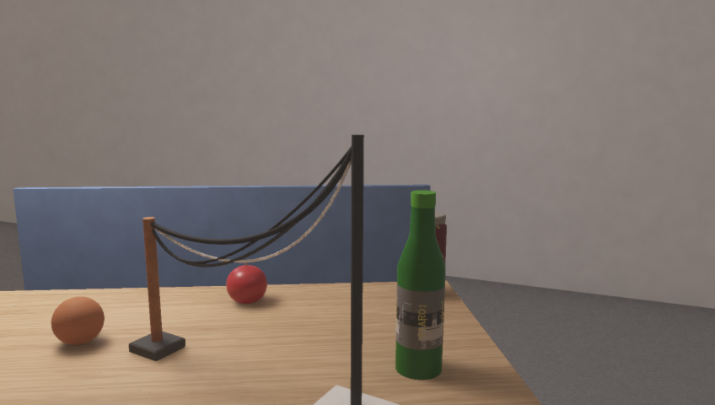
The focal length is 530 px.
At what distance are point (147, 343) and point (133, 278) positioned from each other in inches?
20.51

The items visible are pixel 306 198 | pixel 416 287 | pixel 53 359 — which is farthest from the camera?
pixel 53 359

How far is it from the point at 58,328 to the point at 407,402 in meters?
0.477

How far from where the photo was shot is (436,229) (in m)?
0.902

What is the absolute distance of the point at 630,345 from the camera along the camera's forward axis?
2.503 m

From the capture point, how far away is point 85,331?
0.725 m

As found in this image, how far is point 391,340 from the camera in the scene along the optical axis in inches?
30.22

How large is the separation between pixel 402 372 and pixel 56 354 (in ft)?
1.530

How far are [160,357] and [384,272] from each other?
24.75 inches

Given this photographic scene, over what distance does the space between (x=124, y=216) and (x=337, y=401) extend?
78.2 centimetres

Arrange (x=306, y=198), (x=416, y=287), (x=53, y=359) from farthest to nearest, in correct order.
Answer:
(x=53, y=359) > (x=416, y=287) > (x=306, y=198)

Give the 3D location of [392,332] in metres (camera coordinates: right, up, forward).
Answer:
(0.052, -0.195, 0.793)

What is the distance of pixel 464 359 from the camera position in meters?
0.711

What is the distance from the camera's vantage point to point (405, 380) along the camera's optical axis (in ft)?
2.159

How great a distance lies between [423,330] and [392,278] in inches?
23.60

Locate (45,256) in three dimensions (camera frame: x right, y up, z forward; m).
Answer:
(-0.684, -0.118, 1.165)

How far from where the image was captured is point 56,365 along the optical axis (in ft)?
2.259

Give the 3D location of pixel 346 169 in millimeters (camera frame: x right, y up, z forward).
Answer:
(-11, 34, 534)

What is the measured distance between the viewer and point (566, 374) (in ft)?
7.331

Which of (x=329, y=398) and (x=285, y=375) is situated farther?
(x=285, y=375)

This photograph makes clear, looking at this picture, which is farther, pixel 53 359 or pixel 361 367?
pixel 53 359

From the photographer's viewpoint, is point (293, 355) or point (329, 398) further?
point (293, 355)

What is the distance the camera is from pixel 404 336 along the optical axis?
0.657m
